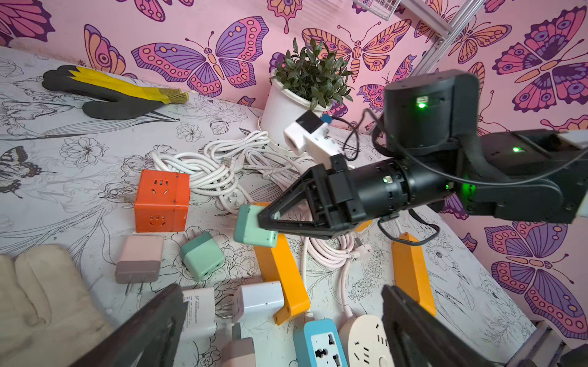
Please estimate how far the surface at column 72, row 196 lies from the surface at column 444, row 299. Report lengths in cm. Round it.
66 cm.

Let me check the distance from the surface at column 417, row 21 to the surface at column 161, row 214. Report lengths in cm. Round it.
88 cm.

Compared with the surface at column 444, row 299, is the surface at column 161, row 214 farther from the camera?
No.

